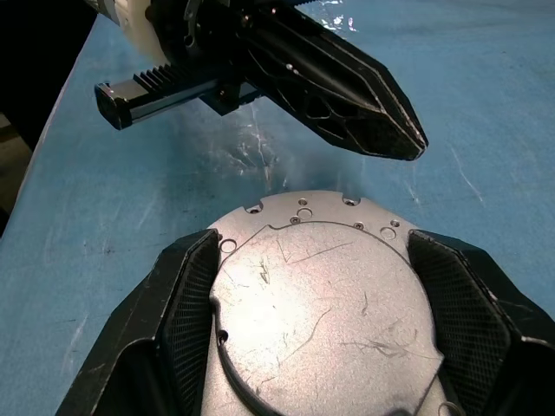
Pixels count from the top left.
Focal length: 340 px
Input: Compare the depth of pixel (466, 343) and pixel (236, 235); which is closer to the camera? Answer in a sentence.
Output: That would be pixel (466, 343).
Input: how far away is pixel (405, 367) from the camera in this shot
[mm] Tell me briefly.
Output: Roughly 72 millimeters from the viewpoint.
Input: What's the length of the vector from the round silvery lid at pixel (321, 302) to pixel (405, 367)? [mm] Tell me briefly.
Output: Around 22 millimeters, point to point.
